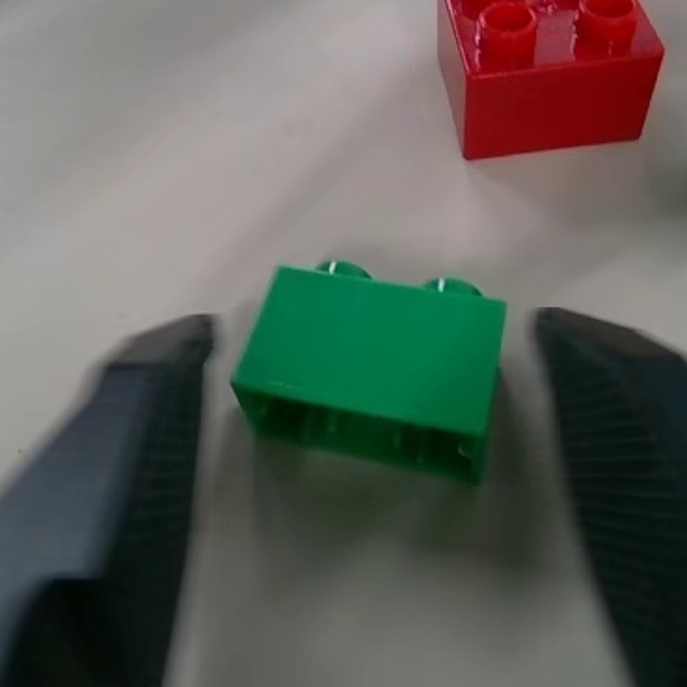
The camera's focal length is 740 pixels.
gripper opening for the small green block at <371, 371> = 0.031 meters
